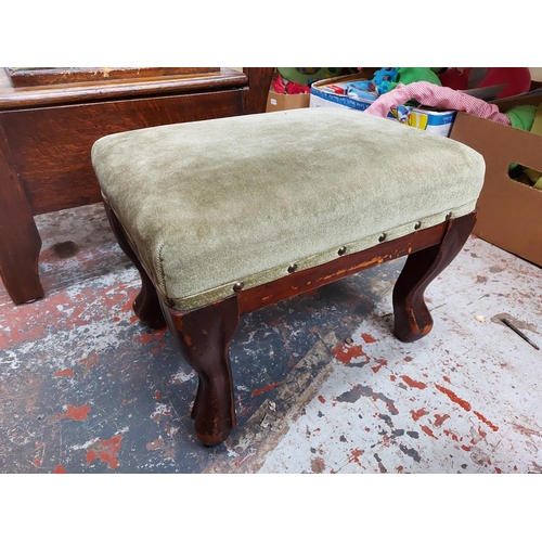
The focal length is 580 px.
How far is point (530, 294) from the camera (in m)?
0.91
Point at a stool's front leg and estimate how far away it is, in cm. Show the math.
Pixel: (209, 364)
Endpoints: (204, 307), (217, 443)
Span in pixels = sqrt((217 - 204)^2 + (443 - 307)^2) = 137 px
Actual span ≈ 14.1 cm
Distance = focal length * actual span / span in pixels = 580 * 14.1 / 137 = 59.7 cm
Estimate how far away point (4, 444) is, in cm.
67.1
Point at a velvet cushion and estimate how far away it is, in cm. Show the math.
Pixel: (274, 192)
Endpoints: (115, 211), (482, 169)
Span in pixels = sqrt((482 - 115)^2 + (211 - 169)^2) = 369 px
Actual span ≈ 37.7 cm
Distance = focal length * actual span / span in pixels = 580 * 37.7 / 369 = 59.3 cm
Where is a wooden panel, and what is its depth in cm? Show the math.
Pixel: (94, 74)
Endpoints: (10, 76), (218, 69)
Span in pixels = sqrt((218 - 10)^2 + (76 - 69)^2) = 208 px
Actual span ≈ 29.1 cm
Distance = focal length * actual span / span in pixels = 580 * 29.1 / 208 = 81.1 cm
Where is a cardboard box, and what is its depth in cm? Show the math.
Pixel: (396, 114)
Endpoints: (311, 88), (451, 125)
Span in pixels = sqrt((451 - 311)^2 + (125 - 88)^2) = 145 px
Actual span ≈ 26.5 cm
Distance = focal length * actual span / span in pixels = 580 * 26.5 / 145 = 106.0 cm
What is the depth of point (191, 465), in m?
0.66
